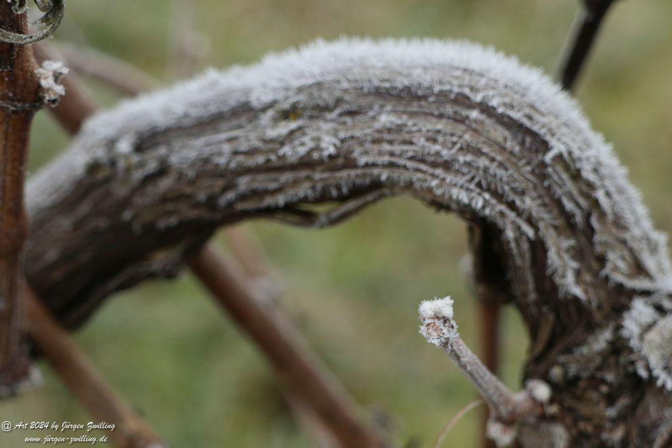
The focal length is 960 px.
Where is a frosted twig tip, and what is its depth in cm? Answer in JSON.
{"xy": [438, 321], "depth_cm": 23.4}
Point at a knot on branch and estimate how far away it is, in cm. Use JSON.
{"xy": [51, 81], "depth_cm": 24.4}
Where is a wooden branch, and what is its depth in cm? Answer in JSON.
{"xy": [73, 96], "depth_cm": 35.4}
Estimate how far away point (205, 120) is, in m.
0.304
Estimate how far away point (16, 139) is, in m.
0.255
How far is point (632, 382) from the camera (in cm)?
28.9
